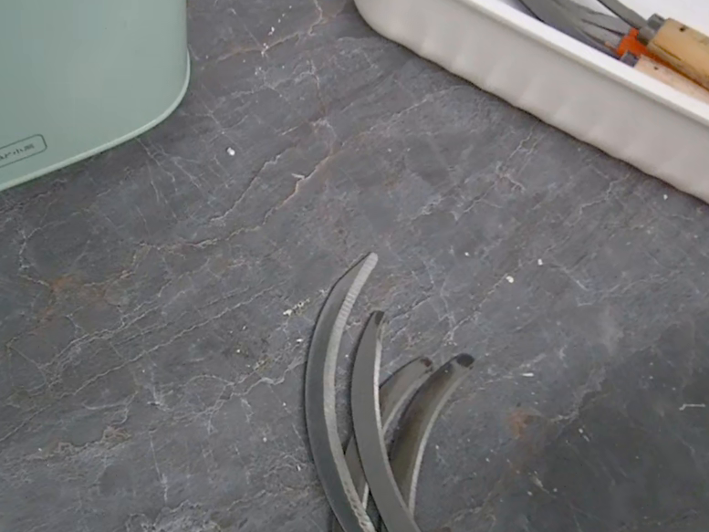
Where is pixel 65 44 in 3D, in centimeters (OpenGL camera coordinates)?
(-12.8, 9.1, -25.5)

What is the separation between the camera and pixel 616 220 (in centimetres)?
40.9

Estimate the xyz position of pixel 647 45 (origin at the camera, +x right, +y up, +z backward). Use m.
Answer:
(0.176, 0.128, -0.433)

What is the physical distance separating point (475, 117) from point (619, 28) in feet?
0.394

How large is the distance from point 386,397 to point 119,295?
152 millimetres

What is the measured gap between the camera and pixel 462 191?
392mm

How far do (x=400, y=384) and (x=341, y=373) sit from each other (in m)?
0.032

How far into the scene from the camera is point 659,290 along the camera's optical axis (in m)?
0.397

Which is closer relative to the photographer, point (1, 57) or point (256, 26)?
point (1, 57)

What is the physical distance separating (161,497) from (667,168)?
33.8 centimetres

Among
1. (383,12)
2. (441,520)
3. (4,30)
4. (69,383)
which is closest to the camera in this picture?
(4,30)

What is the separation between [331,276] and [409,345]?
5.6cm

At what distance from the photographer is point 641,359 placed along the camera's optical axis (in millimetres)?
377

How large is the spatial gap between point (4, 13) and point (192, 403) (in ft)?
0.612

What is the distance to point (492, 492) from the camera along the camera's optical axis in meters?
0.328

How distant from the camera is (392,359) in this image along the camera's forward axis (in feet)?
1.117

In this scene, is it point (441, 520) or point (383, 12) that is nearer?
point (441, 520)

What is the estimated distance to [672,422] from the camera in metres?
0.367

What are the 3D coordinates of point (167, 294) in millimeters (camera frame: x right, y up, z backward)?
(-104, -15, -322)

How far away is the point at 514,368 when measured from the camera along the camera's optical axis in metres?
0.356

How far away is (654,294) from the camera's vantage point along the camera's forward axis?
15.57 inches

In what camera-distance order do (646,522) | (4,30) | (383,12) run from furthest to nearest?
(383,12) > (646,522) > (4,30)

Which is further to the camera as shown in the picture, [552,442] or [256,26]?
[256,26]
